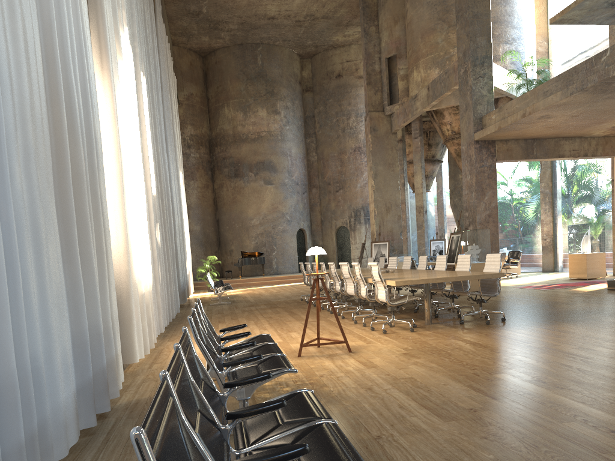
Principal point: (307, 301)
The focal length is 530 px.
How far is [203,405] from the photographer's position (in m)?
2.27

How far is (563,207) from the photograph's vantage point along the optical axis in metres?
35.4

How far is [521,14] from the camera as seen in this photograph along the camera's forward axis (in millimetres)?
16662

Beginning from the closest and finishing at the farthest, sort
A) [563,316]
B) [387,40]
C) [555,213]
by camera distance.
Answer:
[563,316], [387,40], [555,213]

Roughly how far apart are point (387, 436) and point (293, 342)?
4.02m

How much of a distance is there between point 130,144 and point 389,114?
15497mm

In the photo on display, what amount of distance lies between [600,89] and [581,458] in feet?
30.1

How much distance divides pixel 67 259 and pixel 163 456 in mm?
2726

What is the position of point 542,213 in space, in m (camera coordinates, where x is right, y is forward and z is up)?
(8.44, 19.00, 3.16)

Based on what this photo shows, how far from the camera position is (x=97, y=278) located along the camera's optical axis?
167 inches

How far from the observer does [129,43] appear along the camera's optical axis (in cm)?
725

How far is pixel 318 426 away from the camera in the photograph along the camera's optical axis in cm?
239

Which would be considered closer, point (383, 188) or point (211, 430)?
point (211, 430)

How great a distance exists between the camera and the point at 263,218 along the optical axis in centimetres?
2619

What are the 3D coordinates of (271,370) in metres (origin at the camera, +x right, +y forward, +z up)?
(-0.26, 3.71, -0.48)

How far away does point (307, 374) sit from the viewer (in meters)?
5.26

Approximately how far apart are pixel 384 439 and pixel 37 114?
2.89m

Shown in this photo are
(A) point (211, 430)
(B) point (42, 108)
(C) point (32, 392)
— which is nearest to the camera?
(A) point (211, 430)

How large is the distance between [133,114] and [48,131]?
4225 mm

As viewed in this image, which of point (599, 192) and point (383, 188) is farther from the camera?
point (599, 192)

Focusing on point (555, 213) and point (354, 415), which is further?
point (555, 213)

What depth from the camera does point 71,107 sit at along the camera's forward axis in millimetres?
3838

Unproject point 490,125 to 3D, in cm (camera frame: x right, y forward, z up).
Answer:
(445, 1280, 427)
